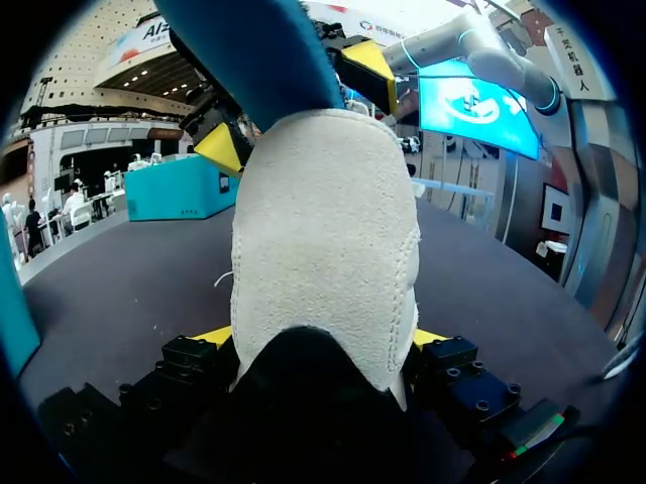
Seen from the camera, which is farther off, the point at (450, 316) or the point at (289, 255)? the point at (450, 316)
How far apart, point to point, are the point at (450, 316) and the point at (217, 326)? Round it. 0.19 meters
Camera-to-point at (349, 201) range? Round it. 0.06 meters
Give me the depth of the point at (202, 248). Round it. 0.27 meters
